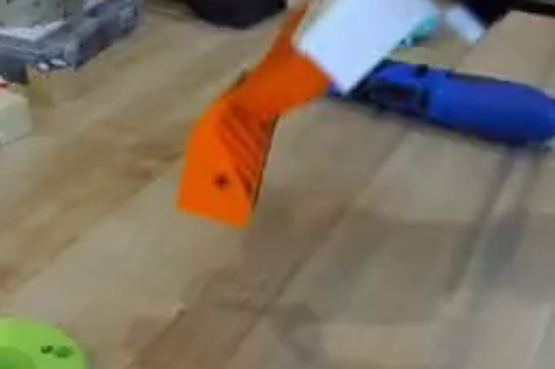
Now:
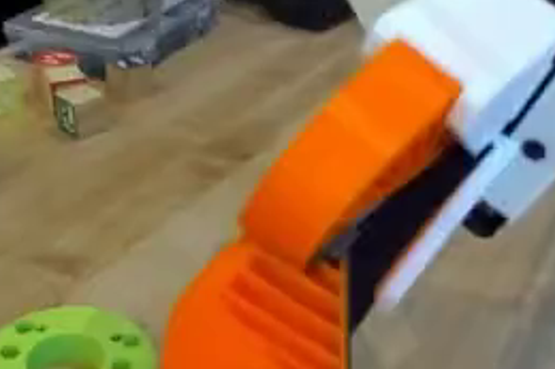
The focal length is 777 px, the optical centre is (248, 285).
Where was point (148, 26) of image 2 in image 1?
[69, 27]
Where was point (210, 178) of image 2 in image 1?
[140, 179]
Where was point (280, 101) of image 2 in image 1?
[208, 99]
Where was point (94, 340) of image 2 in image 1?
[24, 353]
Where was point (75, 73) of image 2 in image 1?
out of view
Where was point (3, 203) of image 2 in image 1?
out of view
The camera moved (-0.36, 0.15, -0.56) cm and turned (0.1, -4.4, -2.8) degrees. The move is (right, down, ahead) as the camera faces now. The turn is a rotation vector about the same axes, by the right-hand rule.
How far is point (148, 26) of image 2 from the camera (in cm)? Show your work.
Match in image 1: (69, 27)
Lens distortion: small
With the camera's turn undone = (69, 27) rotated by (-0.1, 4.4, 2.8) degrees = (143, 25)
Shift in x = 143 - 148 = -5 px, too small to triangulate
Estimated depth ≈ 72.6 cm
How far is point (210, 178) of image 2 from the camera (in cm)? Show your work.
Match in image 1: (140, 179)
Lens distortion: small
With the camera's turn undone = (140, 179) rotated by (-0.1, 4.4, 2.8) degrees = (206, 178)
Shift in x = 206 - 210 = -4 px, too small to triangulate
Estimated depth ≈ 57.0 cm
